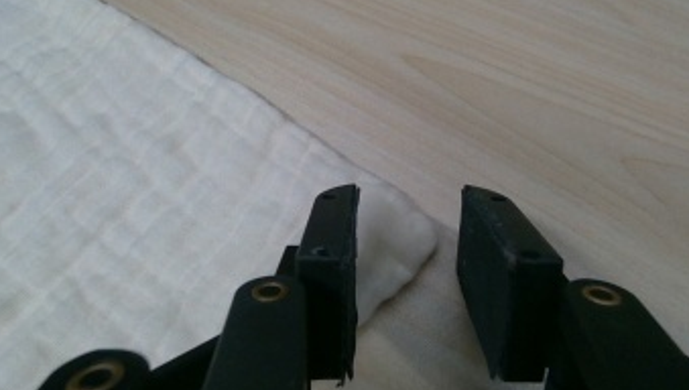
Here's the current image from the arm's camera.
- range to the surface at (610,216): 11.3 centimeters.
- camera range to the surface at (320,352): 7.4 centimeters.
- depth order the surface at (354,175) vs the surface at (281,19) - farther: The surface at (281,19).
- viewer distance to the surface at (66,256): 12.9 centimeters.
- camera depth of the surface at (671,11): 14.1 centimeters.
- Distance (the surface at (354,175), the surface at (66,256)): 8.5 centimeters.
